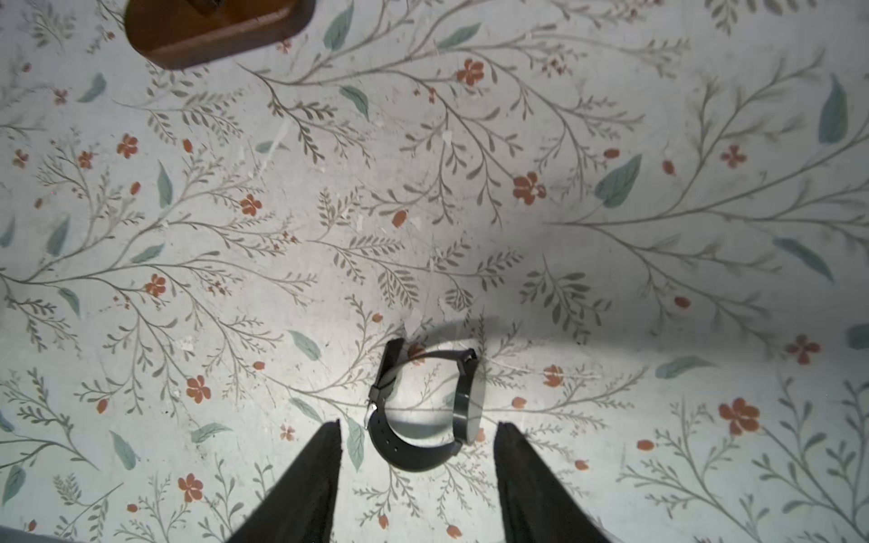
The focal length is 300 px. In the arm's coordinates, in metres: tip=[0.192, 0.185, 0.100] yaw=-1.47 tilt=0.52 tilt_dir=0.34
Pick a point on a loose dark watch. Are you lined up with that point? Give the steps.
Loose dark watch: at (423, 410)
Where the gripper would land: (443, 362)
Gap right in the picture ≈ -0.013 m
Gap up in the picture ≈ -0.028 m
Picture right, in the arm's axes = (cos(yaw), sin(yaw)) = (cos(-1.47), sin(-1.47)) = (0.101, -0.995)
Picture up, in the arm's axes = (-sin(yaw), cos(yaw)) = (0.995, 0.101)
Move = gap right * picture right + gap up * picture up = -0.013 * (0.101, -0.995) + (-0.028) * (0.995, 0.101) = (-0.029, 0.010) m
Goal = tip + move = (0.192, 0.185) + (-0.029, 0.010) = (0.163, 0.195) m
Length of the move = sqrt((-0.029)^2 + 0.010^2) = 0.031 m
Lined up (within 0.02 m)? 0.031 >= 0.02, so no
